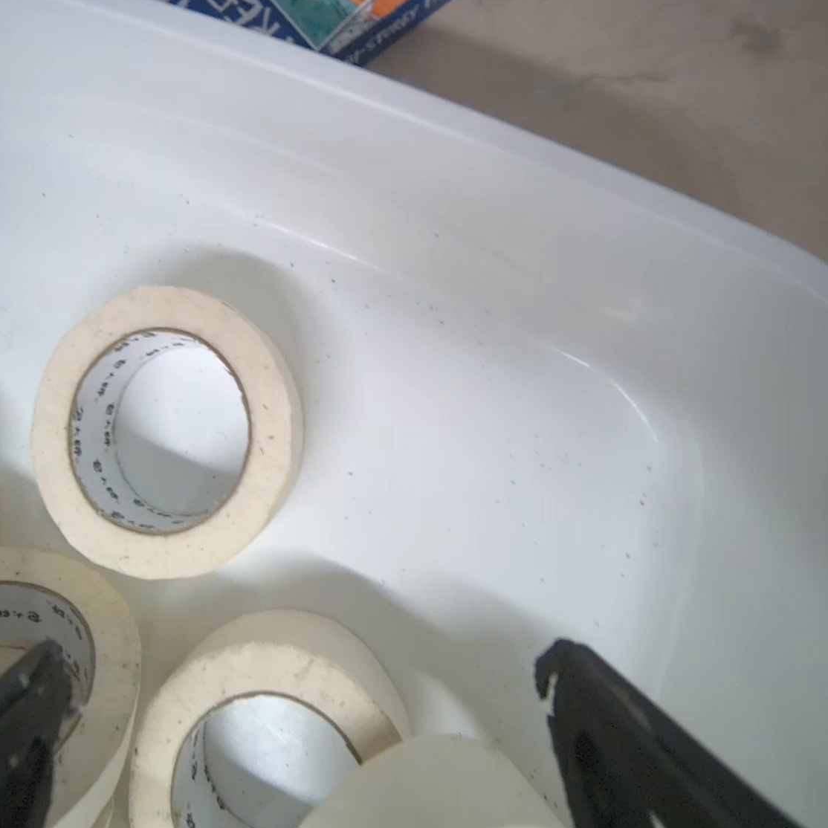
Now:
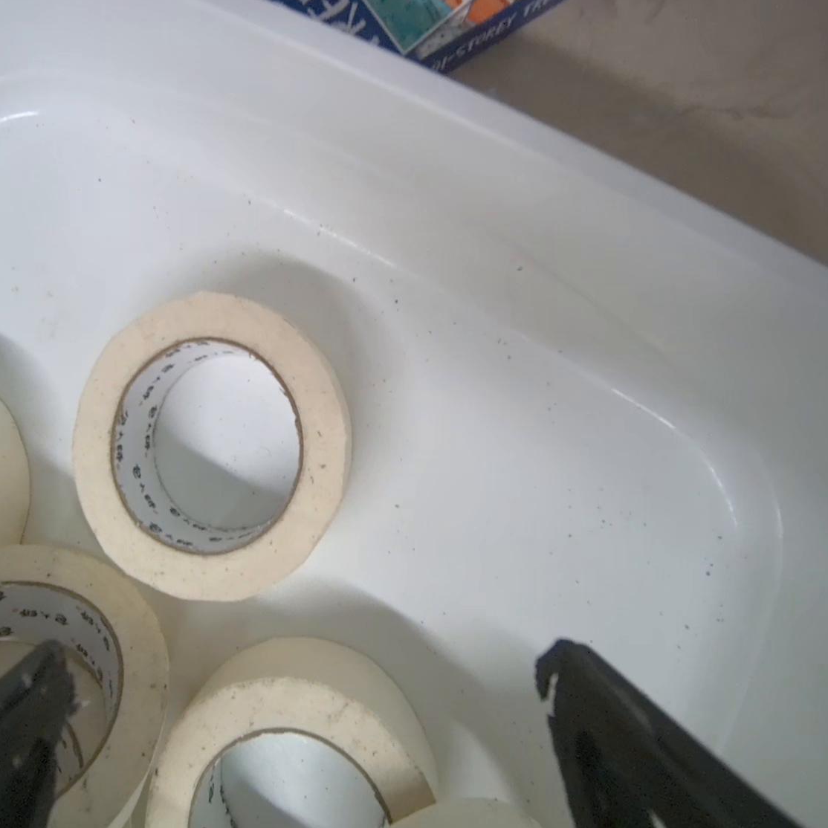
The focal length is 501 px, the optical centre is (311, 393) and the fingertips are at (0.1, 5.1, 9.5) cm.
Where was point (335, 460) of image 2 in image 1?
[282, 430]
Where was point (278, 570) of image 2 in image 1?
[237, 541]
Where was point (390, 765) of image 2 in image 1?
[357, 713]
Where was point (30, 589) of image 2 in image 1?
out of view
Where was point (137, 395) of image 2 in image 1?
[91, 391]
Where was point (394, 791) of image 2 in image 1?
[362, 737]
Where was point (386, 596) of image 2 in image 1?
[346, 560]
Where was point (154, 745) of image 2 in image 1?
[127, 720]
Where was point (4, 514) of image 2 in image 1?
out of view
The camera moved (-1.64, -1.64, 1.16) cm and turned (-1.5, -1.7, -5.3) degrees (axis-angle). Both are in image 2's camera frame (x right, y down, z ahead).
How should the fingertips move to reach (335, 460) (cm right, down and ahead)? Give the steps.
Same point in image 1: (282, 430)
Lens distortion: small
With the camera's turn undone = (282, 430) rotated by (1.5, 1.7, 5.3) degrees = (294, 415)
Shift in y = 415 - 460 = -45 px
Pixels from centre = 415 - 393 = 22 px
Depth = (focal length * move down - pixels from centre * move ahead) / shift = (501 * (-1.64) - 22 * 1.16) / (-45) = (-821.64 - 25.52) / (-45) = -847.16 / (-45) = 18.8 cm
Right of the camera ~ 0.9 cm
Down from the camera ~ 2.3 cm
From the fingertips = (right, down, depth) - fingertips = (0.9, 2.3, 18.8) - (0.1, 5.1, 9.5) = (0.8, -2.8, 9.3) cm
If I closed now, would that point be between the fingertips? no
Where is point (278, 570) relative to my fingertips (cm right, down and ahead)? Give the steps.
Same point in image 1: (237, 541)
Lens distortion: small
With the camera's turn undone = (237, 541) rotated by (1.5, 1.7, 5.3) degrees = (240, 520)
Shift in y = 520 - 570 = -50 px
Pixels from centre = 520 - 393 = 127 px
Depth = (focal length * move down - pixels from centre * move ahead) / shift = (501 * (-1.64) - 127 * 1.16) / (-50) = (-821.64 - 147.32) / (-50) = -968.96 / (-50) = 19.4 cm
Right of the camera ~ -1.3 cm
Down from the camera ~ 6.4 cm
From the fingertips = (right, down, depth) - fingertips = (-1.3, 6.4, 19.4) - (0.1, 5.1, 9.5) = (-1.4, 1.3, 9.9) cm
If I closed now, would that point be between the fingertips? no
